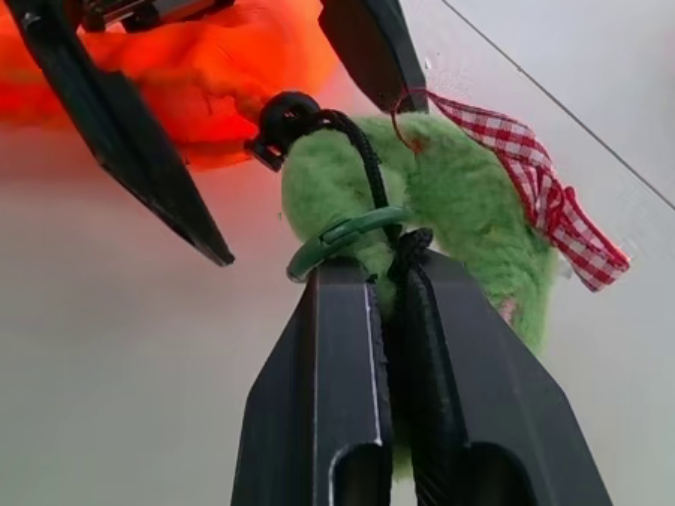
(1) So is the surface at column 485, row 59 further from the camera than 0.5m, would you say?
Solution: No
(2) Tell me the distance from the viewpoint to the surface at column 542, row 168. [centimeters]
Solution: 10.9cm
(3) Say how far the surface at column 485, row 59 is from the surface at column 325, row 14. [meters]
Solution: 0.155m
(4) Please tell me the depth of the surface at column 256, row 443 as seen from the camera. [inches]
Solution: 2.5in
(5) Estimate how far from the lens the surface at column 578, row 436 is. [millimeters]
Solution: 63mm
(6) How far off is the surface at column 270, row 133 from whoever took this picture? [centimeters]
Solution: 12.5cm
